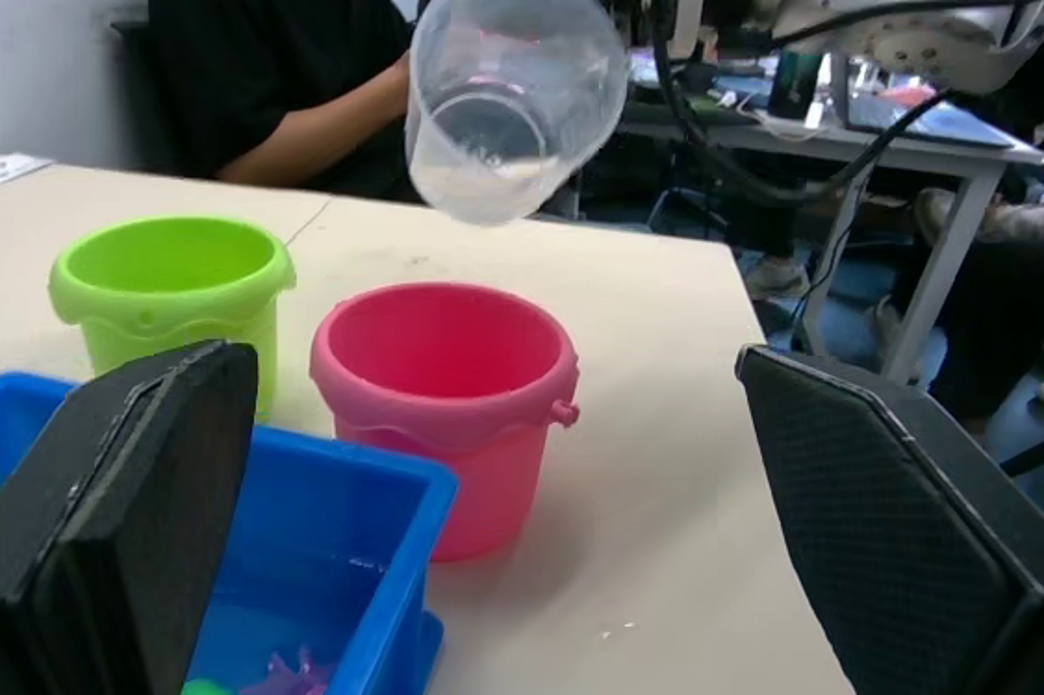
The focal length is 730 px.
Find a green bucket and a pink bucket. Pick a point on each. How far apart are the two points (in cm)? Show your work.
Green bucket: at (180, 297), depth ≈ 35.2 cm
Pink bucket: at (457, 373), depth ≈ 38.4 cm
Gap in the image plane ≈ 13.8 cm
Depth gap = 38.4 − 35.2 = 3.2 cm
Distance = √(gap in the image plane² + depth gap²) = √(13.8² + 3.2²) = 14.2 cm
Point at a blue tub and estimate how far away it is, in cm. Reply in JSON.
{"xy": [338, 521], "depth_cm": 27.7}
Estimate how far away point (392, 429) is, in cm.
28.7
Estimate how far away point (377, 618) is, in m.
0.208
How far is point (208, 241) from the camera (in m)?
0.442
